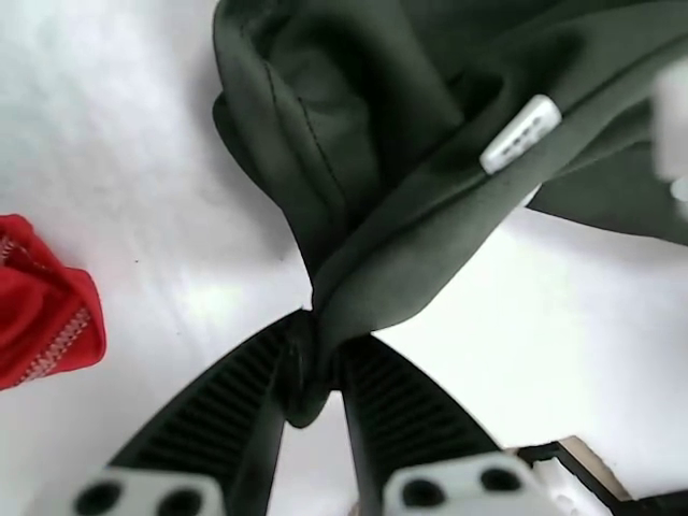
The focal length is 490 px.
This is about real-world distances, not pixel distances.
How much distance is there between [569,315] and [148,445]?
14.9 cm

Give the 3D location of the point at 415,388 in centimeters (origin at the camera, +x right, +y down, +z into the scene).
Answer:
(1.7, 2.8, 10.1)

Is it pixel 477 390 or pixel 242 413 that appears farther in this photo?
pixel 477 390

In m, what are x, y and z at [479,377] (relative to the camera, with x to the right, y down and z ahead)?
(0.056, 0.048, 0.188)

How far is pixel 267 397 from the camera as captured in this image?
9.9 centimetres

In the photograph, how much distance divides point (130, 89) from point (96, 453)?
14.8 cm

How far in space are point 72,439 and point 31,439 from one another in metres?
0.02

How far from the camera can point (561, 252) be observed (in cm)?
16.5

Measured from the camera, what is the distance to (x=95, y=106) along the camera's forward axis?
0.14m

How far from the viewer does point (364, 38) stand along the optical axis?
0.414 ft

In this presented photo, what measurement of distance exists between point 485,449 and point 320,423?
0.408ft

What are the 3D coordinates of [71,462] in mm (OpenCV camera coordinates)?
(-108, 87, 204)

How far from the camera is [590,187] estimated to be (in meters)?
0.15

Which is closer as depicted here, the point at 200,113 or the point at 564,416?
the point at 200,113

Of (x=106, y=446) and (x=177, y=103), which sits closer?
(x=177, y=103)

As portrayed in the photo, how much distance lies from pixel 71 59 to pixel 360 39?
0.262 feet

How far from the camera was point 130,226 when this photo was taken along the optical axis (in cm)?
15.7

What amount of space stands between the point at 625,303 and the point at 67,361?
0.610ft

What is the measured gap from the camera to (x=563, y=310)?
0.18 metres

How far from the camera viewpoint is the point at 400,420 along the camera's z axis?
92 mm

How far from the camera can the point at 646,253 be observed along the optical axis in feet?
0.55

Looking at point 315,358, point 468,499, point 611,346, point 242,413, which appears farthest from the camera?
point 611,346

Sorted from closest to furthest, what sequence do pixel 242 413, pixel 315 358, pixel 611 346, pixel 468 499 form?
pixel 468 499 → pixel 242 413 → pixel 315 358 → pixel 611 346
